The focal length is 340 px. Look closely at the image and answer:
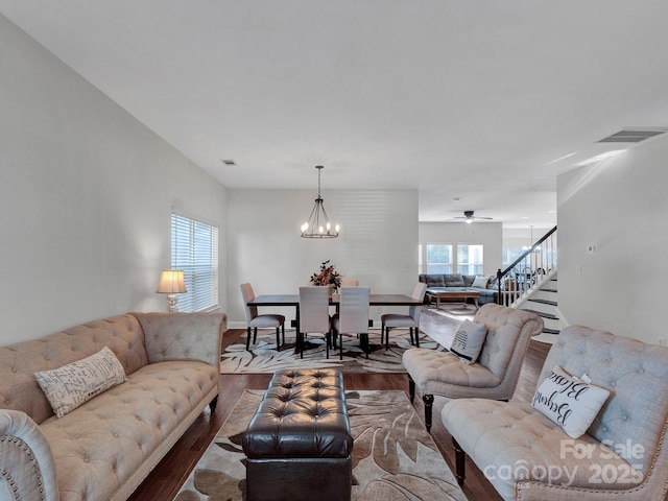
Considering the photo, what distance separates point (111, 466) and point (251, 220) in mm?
5430

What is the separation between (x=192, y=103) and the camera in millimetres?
3084

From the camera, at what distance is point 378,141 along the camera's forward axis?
4.05m

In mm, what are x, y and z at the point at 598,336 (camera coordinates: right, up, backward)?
(1550, -504, -2000)

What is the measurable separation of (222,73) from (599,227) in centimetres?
516

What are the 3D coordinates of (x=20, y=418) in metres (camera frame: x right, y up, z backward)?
(-1.11, -0.60, -1.21)

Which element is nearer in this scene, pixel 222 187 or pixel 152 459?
pixel 152 459

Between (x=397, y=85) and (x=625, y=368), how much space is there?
239 cm

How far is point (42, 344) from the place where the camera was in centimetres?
209

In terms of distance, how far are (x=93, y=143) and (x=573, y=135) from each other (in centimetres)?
477

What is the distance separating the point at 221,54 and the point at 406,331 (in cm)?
530

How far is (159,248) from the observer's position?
3947 millimetres

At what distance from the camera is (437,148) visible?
431 cm

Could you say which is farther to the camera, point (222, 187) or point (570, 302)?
point (222, 187)

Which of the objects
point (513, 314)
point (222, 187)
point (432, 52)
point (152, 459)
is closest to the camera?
point (152, 459)

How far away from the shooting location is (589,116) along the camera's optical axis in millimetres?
3320

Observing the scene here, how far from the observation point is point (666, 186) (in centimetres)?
386

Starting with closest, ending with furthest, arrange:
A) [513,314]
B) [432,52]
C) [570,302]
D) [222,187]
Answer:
[432,52] → [513,314] → [570,302] → [222,187]

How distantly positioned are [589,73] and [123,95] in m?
3.76

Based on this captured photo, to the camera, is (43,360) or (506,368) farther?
(506,368)

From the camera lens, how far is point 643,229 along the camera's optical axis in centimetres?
414

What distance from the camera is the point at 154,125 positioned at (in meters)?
3.62

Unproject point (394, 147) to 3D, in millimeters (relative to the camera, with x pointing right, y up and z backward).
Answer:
(751, 1287, -4273)
